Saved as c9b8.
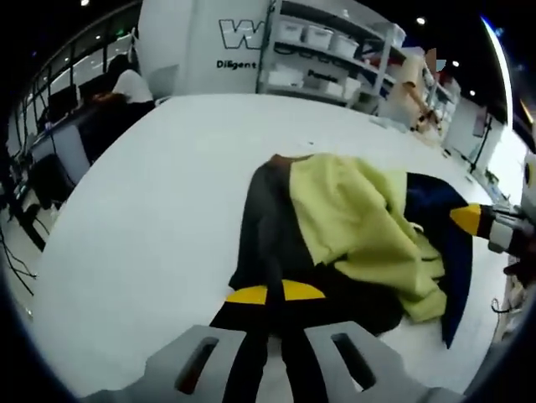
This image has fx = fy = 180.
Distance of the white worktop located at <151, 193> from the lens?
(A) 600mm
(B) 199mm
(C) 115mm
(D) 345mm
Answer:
B
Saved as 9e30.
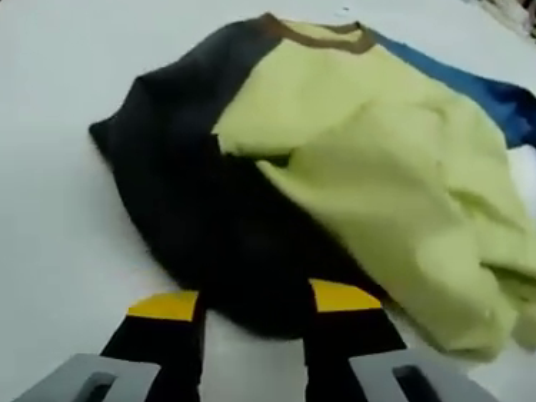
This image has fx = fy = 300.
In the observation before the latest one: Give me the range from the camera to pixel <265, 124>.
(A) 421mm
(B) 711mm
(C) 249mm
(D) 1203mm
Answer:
A
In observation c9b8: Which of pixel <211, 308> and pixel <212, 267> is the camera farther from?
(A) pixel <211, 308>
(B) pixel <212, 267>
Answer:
B
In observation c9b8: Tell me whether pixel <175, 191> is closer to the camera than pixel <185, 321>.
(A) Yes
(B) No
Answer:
B
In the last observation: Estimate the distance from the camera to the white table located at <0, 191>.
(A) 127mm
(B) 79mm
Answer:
A
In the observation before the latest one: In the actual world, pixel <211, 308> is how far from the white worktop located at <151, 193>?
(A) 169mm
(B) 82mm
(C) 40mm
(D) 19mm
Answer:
A
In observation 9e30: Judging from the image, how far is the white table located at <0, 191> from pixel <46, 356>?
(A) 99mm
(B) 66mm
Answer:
A
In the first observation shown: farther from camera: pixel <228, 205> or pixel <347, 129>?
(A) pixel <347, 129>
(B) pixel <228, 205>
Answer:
A
